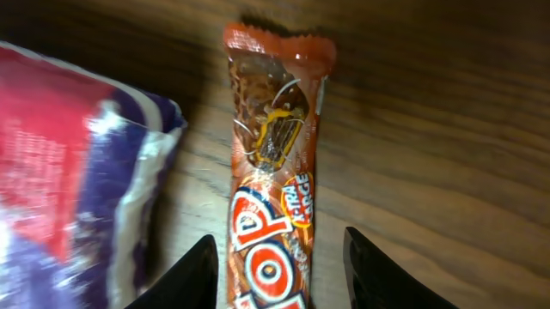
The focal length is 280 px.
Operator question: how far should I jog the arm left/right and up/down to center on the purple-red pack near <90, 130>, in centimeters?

left 6.1 cm, up 4.0 cm

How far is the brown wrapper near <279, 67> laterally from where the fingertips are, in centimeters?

right 0.3 cm

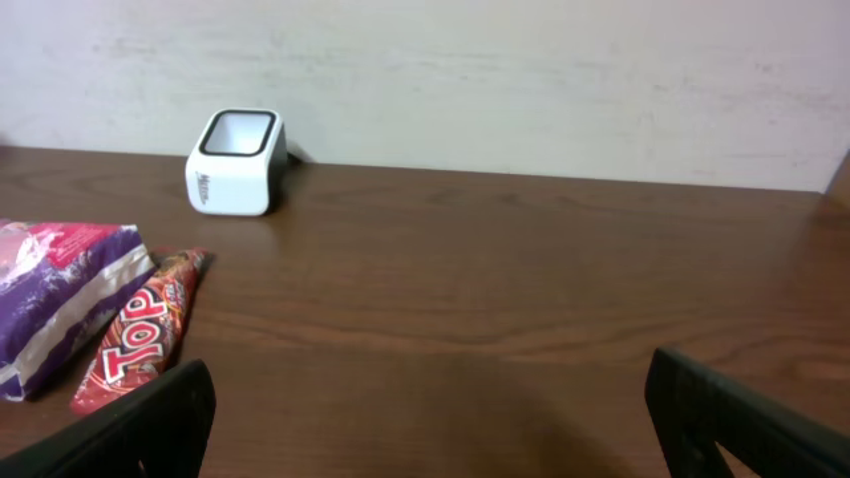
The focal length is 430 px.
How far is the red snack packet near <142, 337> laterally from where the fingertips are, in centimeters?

left 19.3 cm

